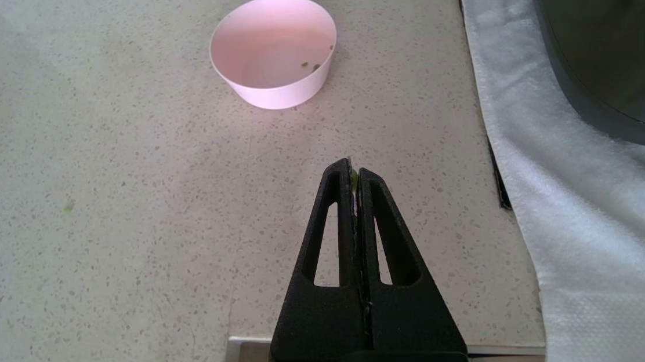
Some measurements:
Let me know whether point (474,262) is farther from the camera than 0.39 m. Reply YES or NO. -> NO
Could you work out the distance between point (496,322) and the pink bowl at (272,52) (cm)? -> 32.6 cm
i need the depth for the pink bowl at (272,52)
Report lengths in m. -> 0.404 m
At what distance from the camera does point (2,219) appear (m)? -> 0.341 m
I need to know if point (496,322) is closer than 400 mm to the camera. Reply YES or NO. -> YES
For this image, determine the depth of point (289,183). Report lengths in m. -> 0.330 m
